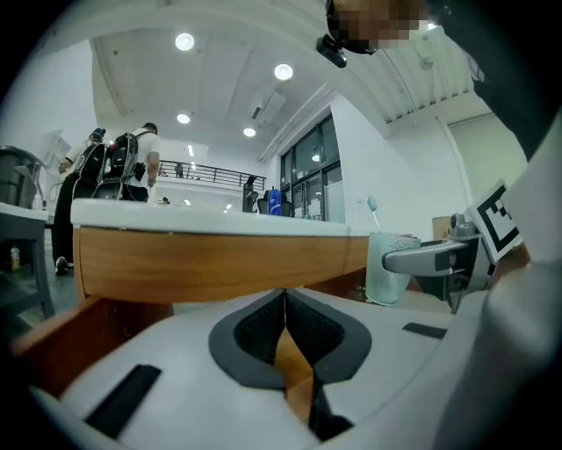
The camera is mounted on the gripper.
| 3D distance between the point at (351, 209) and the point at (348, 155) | 130 cm |
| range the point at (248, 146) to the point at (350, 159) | 511 cm |
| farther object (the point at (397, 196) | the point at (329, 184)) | the point at (329, 184) |
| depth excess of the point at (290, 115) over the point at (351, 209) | 164 cm |
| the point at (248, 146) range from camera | 589 cm |
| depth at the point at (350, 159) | 266 cm |
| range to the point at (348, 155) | 271 cm |
